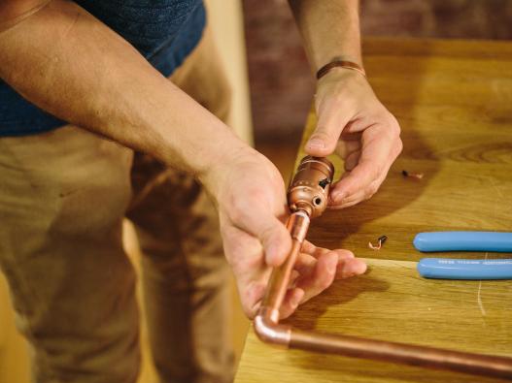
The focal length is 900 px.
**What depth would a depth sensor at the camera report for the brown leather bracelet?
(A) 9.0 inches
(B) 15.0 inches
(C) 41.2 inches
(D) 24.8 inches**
(C) 41.2 inches

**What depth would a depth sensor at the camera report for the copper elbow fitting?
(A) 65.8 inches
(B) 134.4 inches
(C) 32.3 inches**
(C) 32.3 inches

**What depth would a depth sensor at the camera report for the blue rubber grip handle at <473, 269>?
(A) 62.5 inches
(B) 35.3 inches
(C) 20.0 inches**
(B) 35.3 inches

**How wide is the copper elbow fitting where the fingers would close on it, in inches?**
1.0 inches

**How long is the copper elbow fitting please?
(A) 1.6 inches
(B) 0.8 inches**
(A) 1.6 inches

